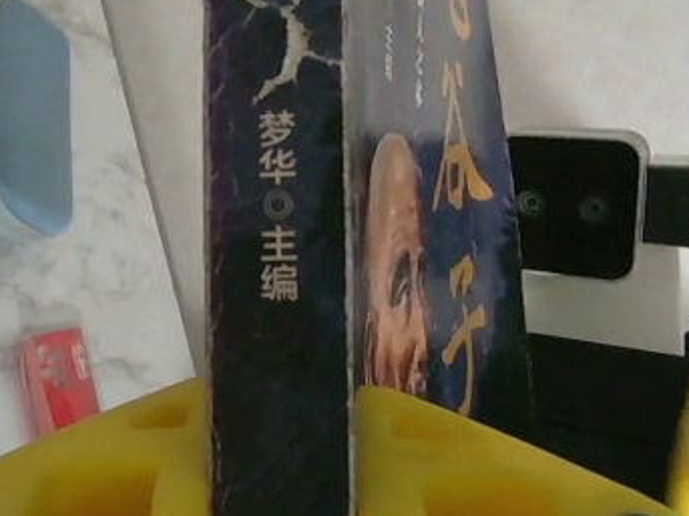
Question: how far away is the surface at column 147, row 133 from the camera in this shot
Use m.
Answer: 0.747 m

Question: Depth reading at the surface at column 181, row 466? Use m.
Answer: 0.071 m

Question: What's the straight distance from the surface at column 147, row 133 over to the surface at column 181, row 466? Use m.
Answer: 0.713 m

